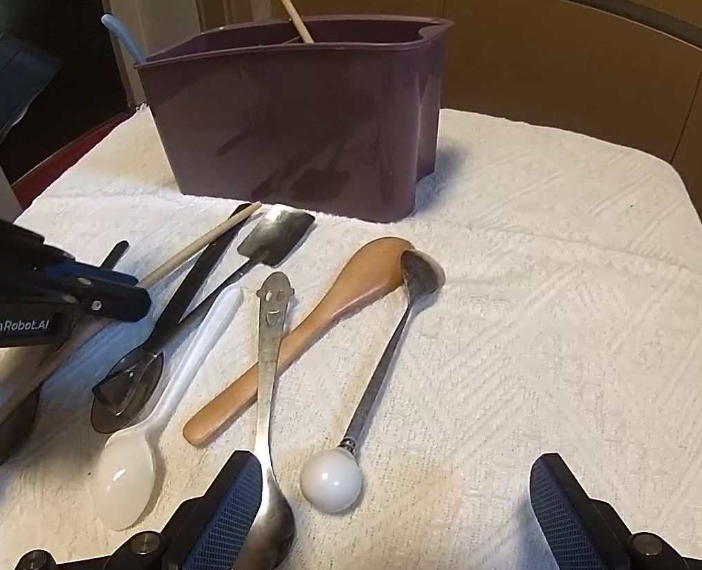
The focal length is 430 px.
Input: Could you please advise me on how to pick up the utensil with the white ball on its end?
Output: Grip it gently around the middle of its slim metal shaft, keeping clear of the smooth round ball, which could slip.
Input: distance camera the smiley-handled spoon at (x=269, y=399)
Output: ~0.170 m
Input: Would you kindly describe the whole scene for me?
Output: Several spoons and similar utensils made of metal, wood and plastic are spread out on a table covered with a white textured cloth. A purple container stands behind them with a couple of handles sticking out of it. Black gripper parts are visible at the bottom of the view, and more dark robotic equipment is at the left.
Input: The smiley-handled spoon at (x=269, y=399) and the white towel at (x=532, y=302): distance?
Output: ~0.132 m
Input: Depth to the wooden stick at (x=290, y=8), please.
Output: ~0.243 m
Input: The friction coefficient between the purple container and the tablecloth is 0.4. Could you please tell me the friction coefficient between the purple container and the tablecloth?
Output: It is 0.4.
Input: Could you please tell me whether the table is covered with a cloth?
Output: Yes, it is.
